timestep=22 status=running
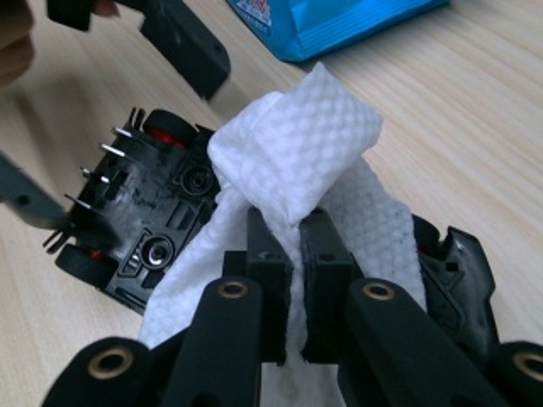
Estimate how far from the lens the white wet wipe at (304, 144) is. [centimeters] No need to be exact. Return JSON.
{"value_cm": 9}
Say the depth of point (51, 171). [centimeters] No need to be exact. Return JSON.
{"value_cm": 18}
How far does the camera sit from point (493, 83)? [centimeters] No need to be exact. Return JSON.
{"value_cm": 18}
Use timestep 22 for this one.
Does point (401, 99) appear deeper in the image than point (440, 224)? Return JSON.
{"value": true}
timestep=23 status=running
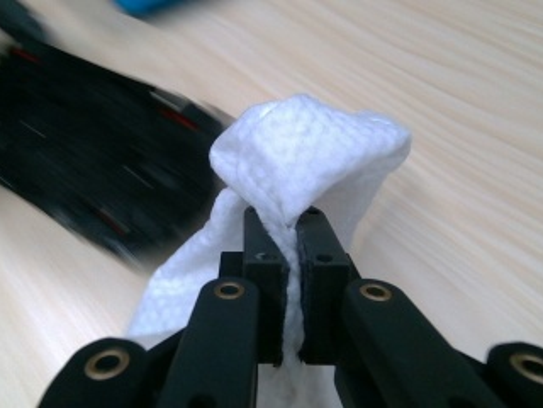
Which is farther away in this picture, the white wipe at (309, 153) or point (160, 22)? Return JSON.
{"value": "point (160, 22)"}
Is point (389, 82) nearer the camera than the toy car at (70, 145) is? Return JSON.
{"value": false}
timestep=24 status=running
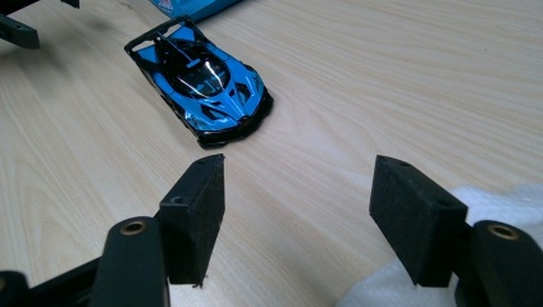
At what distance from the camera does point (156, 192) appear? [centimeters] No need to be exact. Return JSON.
{"value_cm": 19}
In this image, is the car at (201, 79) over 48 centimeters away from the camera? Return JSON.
{"value": false}
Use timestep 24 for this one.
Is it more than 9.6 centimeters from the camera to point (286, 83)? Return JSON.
{"value": true}
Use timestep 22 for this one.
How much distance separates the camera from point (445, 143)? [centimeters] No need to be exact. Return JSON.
{"value_cm": 17}
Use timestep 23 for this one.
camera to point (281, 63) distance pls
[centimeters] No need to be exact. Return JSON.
{"value_cm": 21}
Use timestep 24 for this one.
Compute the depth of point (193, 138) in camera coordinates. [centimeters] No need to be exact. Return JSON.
{"value_cm": 21}
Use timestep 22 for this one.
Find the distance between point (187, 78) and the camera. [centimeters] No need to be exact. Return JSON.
{"value_cm": 16}
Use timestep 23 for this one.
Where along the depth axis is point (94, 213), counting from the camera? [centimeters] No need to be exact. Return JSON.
{"value_cm": 14}
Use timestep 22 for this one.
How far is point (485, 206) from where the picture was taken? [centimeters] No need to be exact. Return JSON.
{"value_cm": 15}
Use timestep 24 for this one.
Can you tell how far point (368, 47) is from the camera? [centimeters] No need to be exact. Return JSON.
{"value_cm": 24}
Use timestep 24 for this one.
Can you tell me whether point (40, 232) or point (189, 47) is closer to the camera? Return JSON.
{"value": "point (40, 232)"}
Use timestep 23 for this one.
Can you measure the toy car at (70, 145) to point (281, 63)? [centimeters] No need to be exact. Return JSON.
{"value_cm": 12}
